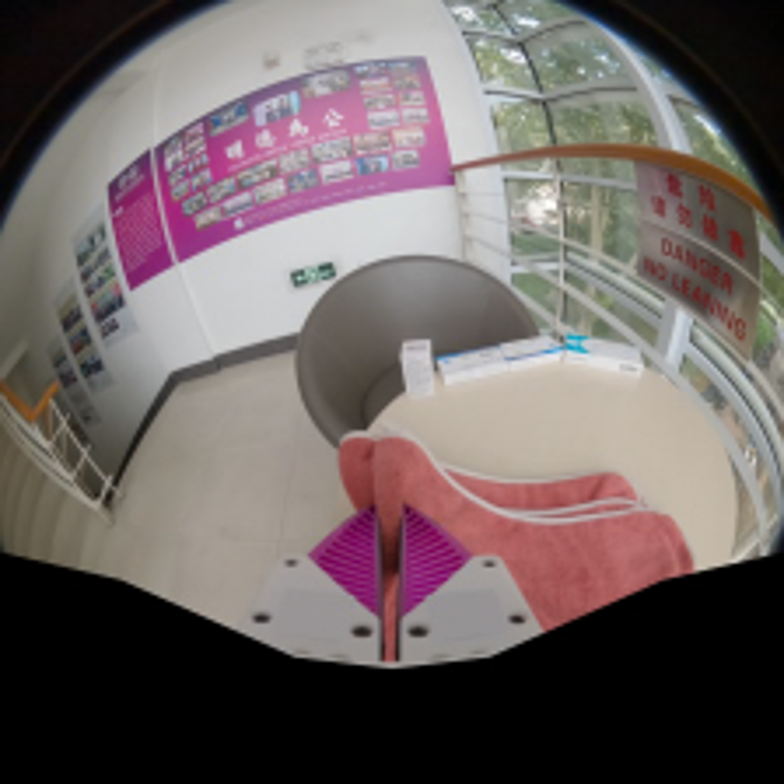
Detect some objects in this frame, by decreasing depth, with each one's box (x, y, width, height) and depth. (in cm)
green exit sign: [290, 262, 46, 25]; 212.9 cm
gray chair: [298, 256, 241, 188]; 102.7 cm
small white box: [438, 346, 70, 39]; 48.8 cm
small white box: [500, 336, 64, 35]; 48.4 cm
small white box: [399, 340, 35, 56]; 46.2 cm
small white box: [564, 336, 80, 38]; 44.9 cm

